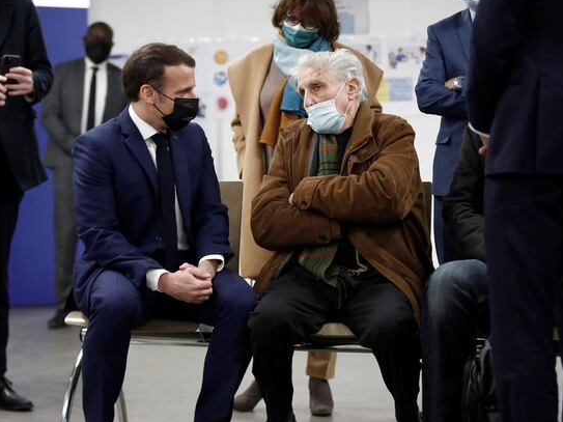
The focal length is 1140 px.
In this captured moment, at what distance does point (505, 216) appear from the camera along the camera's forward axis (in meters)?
2.64

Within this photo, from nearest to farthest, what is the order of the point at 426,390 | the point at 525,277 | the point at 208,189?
1. the point at 525,277
2. the point at 426,390
3. the point at 208,189

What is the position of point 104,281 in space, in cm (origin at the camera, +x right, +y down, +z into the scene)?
(-55, 22, 355)

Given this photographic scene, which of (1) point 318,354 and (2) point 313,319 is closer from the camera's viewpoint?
(2) point 313,319

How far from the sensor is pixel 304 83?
12.3ft

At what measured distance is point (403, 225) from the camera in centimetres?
362

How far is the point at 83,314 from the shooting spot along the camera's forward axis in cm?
369

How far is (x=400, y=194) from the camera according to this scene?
352 cm

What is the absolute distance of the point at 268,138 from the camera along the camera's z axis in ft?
14.1

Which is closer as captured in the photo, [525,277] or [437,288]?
[525,277]

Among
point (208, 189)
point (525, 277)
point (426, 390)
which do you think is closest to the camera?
point (525, 277)

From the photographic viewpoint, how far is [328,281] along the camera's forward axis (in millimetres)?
3577

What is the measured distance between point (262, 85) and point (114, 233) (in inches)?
42.2

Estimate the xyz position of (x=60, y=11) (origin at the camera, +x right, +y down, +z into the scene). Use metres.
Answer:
(-1.69, -1.52, 8.70)

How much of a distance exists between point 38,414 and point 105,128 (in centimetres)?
135

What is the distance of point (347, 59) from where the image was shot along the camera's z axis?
3.77m

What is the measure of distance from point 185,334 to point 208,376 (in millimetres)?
209

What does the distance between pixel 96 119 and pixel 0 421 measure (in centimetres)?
348

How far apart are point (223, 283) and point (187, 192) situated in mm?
341

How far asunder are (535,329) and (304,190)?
1132 mm

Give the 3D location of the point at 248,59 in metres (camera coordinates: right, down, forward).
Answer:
(-0.13, -0.59, 4.48)

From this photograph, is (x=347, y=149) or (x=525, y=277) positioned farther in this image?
(x=347, y=149)

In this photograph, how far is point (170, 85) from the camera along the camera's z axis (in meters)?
3.77
